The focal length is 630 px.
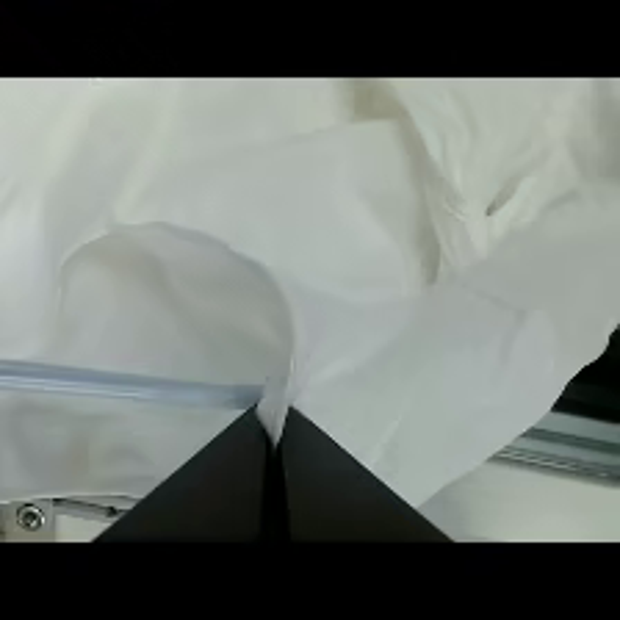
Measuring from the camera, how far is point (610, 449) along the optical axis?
43.9cm

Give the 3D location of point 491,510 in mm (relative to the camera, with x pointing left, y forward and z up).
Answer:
(-159, 455, -120)

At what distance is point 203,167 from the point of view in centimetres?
32.8

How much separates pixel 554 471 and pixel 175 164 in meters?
0.330

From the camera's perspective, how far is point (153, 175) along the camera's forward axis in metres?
0.328

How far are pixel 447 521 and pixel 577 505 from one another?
0.091 m

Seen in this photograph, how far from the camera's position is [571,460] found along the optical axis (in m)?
0.443

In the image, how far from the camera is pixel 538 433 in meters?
0.437

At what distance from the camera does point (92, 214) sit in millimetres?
330

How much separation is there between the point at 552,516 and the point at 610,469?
52mm

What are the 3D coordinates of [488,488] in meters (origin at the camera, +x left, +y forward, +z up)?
(-0.156, 0.451, -0.103)

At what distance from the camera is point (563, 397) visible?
1.406ft

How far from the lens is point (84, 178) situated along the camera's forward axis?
1.082 feet

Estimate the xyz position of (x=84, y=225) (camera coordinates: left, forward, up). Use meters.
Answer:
(0.096, 0.331, 0.062)

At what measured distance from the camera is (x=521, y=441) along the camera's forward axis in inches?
17.32
